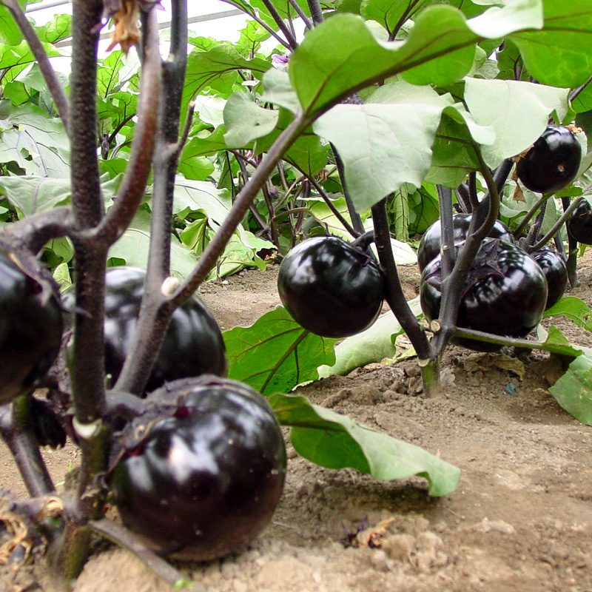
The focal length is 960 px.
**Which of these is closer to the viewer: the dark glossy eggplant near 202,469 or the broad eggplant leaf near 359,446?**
the dark glossy eggplant

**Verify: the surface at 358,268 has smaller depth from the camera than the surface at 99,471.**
no

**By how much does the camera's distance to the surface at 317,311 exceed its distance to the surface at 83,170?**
16.0 in

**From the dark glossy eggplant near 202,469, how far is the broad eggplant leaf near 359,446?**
5.8 in

